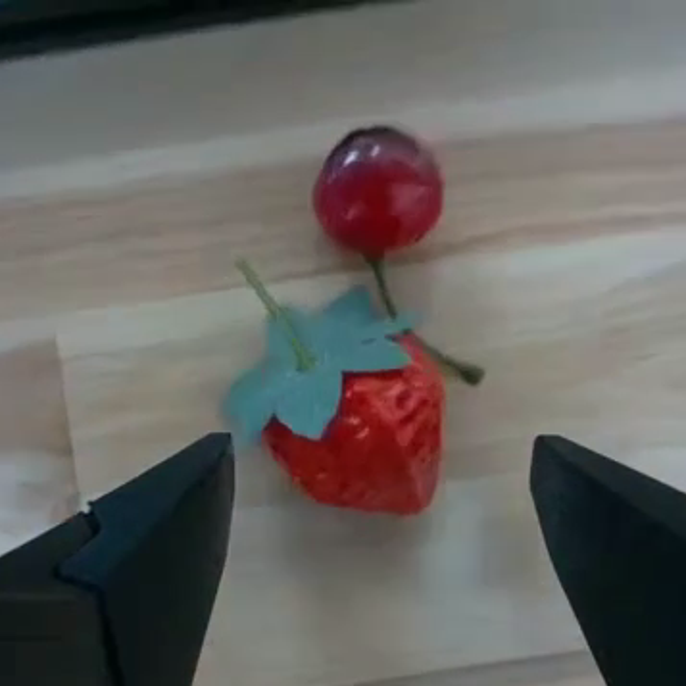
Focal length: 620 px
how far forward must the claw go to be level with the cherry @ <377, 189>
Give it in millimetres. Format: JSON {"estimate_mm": 15}
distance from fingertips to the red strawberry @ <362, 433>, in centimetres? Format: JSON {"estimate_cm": 1.4}
